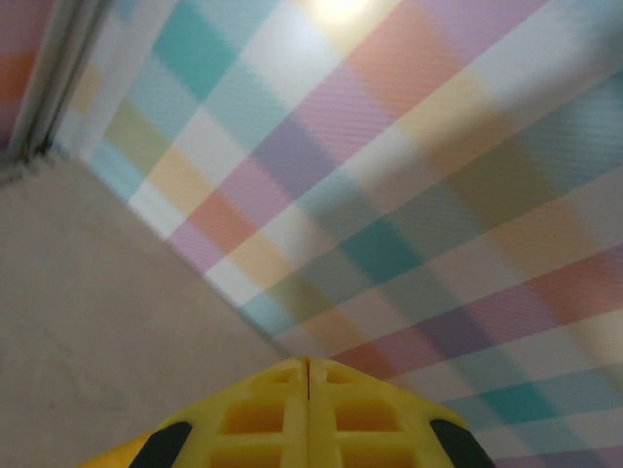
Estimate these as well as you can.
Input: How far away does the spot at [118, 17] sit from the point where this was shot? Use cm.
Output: Approx. 45.9 cm
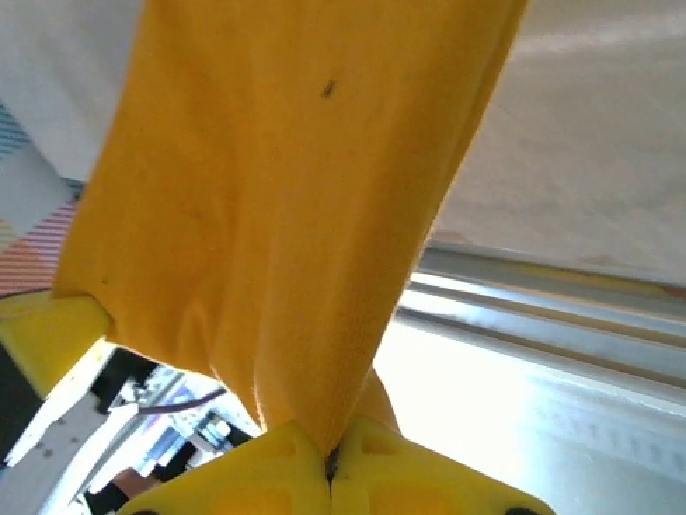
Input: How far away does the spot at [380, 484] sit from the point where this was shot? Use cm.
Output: Approx. 7.0 cm
